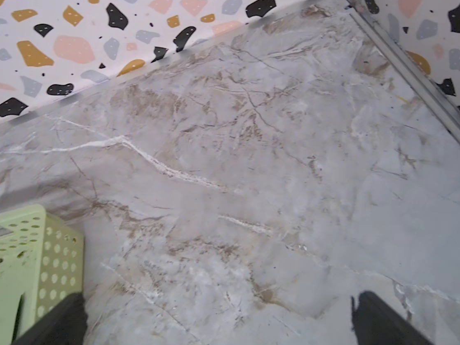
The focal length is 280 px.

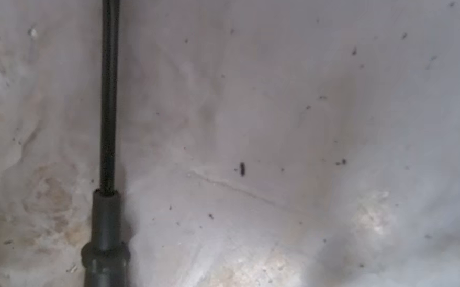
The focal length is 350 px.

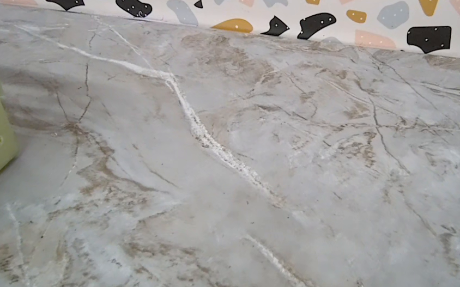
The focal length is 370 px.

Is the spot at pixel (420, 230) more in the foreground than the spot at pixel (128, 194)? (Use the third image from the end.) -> yes
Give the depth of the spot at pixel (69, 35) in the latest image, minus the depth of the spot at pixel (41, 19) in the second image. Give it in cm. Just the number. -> 34.9
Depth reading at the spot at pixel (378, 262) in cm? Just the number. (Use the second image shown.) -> 11.2
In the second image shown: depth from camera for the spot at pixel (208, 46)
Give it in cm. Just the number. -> 10.0
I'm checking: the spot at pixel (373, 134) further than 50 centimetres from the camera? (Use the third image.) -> no
